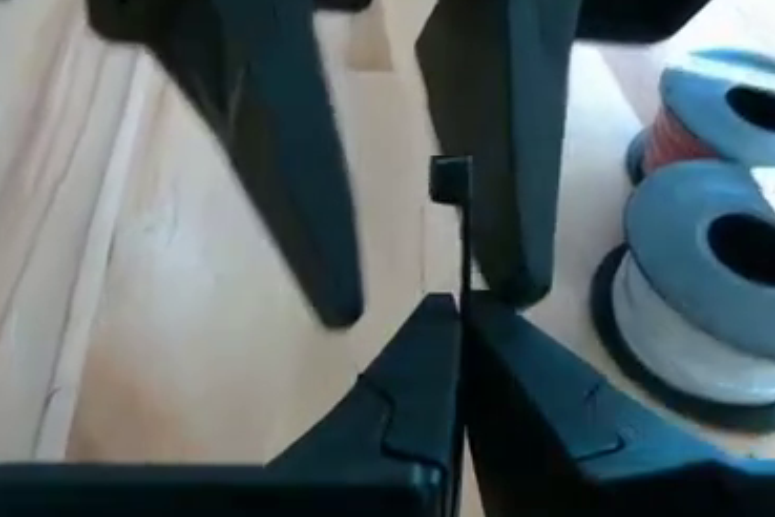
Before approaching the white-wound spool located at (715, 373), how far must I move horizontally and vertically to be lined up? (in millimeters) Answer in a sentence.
Shift it 62 mm to the right and 36 mm down.
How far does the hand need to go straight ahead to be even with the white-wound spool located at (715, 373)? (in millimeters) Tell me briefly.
Approximately 43 mm.
